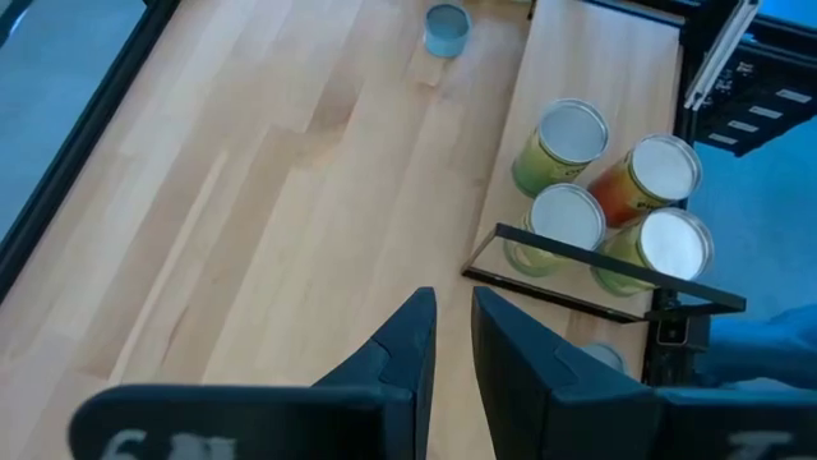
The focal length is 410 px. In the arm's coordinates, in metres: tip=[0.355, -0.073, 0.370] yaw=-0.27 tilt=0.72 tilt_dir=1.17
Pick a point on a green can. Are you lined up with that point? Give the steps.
Green can: at (661, 243)
Going straight down, the gripper lands at: (383, 372)
Error right in the image ≈ 0.239 m
Error up in the image ≈ 0.103 m
Image right, in the arm's axes = (cos(yaw), sin(yaw)) = (cos(-0.27), sin(-0.27)) = (0.964, -0.267)
Image up, in the arm's axes = (-sin(yaw), cos(yaw)) = (0.267, 0.964)
Move = error right × image right + error up × image up = 0.239 × (0.964, -0.267) + 0.103 × (0.267, 0.964) = (0.258, 0.035) m
Target = tip + move = (0.355, -0.073) + (0.258, 0.035) = (0.613, -0.038) m
Distance to move = √(0.258² + 0.035²) = 0.260 m
Lined up (within 0.02 m)? 0.260 ≥ 0.02, so no
